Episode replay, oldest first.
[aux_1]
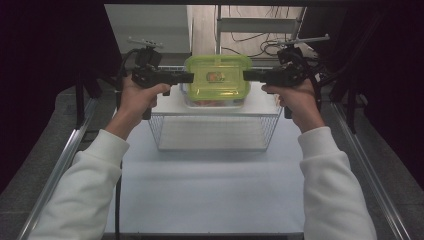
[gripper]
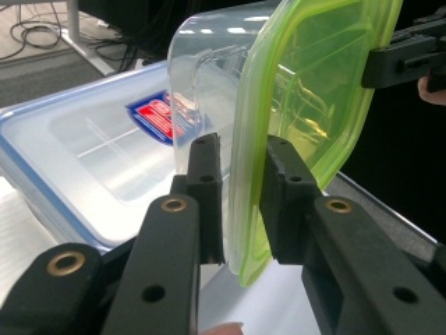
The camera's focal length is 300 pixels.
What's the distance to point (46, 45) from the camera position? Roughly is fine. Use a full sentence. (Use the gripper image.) From the look of it, point (46, 45) is 1758 mm from the camera.
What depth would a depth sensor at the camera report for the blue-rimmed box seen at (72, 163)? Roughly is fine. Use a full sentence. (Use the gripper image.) The camera is separated from the blue-rimmed box seen at (72, 163) by 170 mm.
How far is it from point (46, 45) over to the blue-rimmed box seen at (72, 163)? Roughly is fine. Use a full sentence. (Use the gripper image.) distance from point (46, 45) to the blue-rimmed box seen at (72, 163) is roughly 1987 mm
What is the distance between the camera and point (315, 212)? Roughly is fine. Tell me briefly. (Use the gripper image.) Point (315, 212) is at a depth of 75 mm.
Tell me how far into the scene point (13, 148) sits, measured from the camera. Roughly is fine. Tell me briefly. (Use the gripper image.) The camera depth at point (13, 148) is 165 mm.
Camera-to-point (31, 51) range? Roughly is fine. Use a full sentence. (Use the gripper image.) The estimated depth of point (31, 51) from the camera is 1679 mm.
